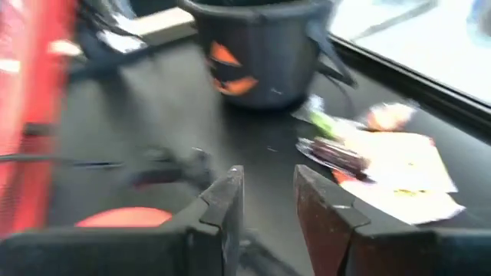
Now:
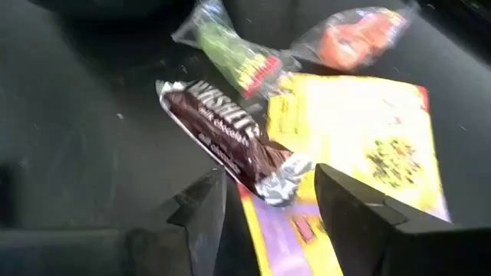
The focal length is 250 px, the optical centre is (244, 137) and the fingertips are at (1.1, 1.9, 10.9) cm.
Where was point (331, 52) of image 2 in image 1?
[375, 122]
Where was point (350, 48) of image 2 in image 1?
[385, 120]
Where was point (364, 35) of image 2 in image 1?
[392, 115]
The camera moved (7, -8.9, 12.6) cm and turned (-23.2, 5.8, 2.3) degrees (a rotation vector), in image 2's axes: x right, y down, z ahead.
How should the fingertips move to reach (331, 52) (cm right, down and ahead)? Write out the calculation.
In image 1: (375, 122)
Lens distortion: small
Corrected for the turn = (375, 122) rotated by (23.2, -5.8, -2.3) degrees = (354, 10)
Disparity in y = 10 − 52 = -42 px
Pixels from centre = 10 − 137 = -127 px
Depth = (focal length × move down − pixels from centre × move ahead) ÷ disparity = (250 × (-8.9) − (-127) × 12.6) ÷ (-42) = (-2225 − (-1600.2)) ÷ (-42) = -624.8 ÷ (-42) = 14.9 cm
Right of the camera = (x − centre x) × depth ÷ focal length = (331 − 244) × 14.9 ÷ 250 = 5.2 cm
Down from the camera = (y − centre y) × depth ÷ focal length = (52 − 137) × 14.9 ÷ 250 = -5.1 cm
From the fingertips = (right, down, depth) − fingertips = (5.2, -5.1, 14.9) − (1.1, 1.9, 10.9) = (4.1, -7.0, 4.0) cm
Would closing now pinch that exact spot? no
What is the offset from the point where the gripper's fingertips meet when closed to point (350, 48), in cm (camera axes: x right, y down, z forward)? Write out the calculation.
In image 1: (385, 120)
Lens distortion: small
Corrected for the turn = (385, 120) rotated by (23.2, -5.8, -2.3) degrees = (365, 7)
Disparity in y = 7 − 48 = -41 px
Pixels from centre = 7 − 137 = -130 px
Depth = (focal length × move down − pixels from centre × move ahead) ÷ disparity = (250 × (-8.9) − (-130) × 12.6) ÷ (-41) = (-2225 − (-1638)) ÷ (-41) = -587 ÷ (-41) = 14.3 cm
Right of the camera = (x − centre x) × depth ÷ focal length = (350 − 244) × 14.3 ÷ 250 = 6.1 cm
Down from the camera = (y − centre y) × depth ÷ focal length = (48 − 137) × 14.3 ÷ 250 = -5.1 cm
From the fingertips = (right, down, depth) − fingertips = (6.1, -5.1, 14.3) − (1.1, 1.9, 10.9) = (5.0, -7.0, 3.4) cm
Would closing now pinch that exact spot? no
